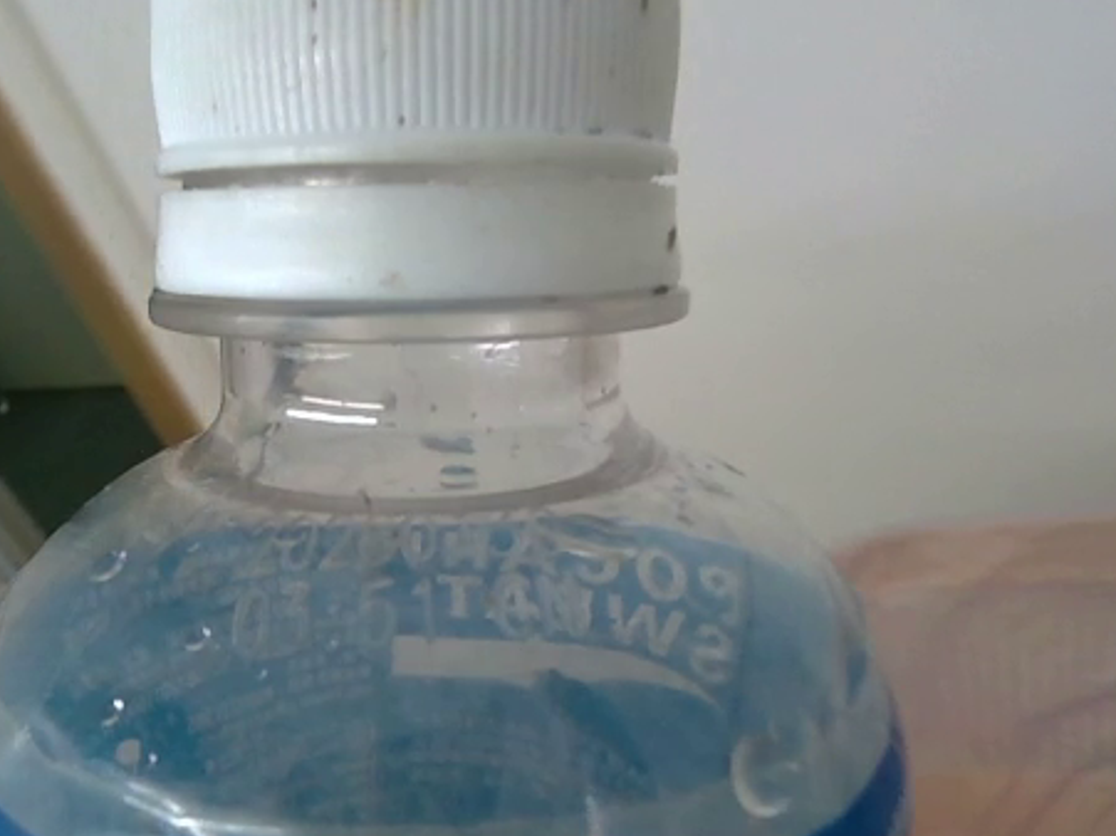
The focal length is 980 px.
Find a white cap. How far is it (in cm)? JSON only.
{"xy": [416, 124], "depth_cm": 5.5}
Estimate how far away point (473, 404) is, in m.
0.061
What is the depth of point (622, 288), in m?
0.062
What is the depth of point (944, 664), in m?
0.294
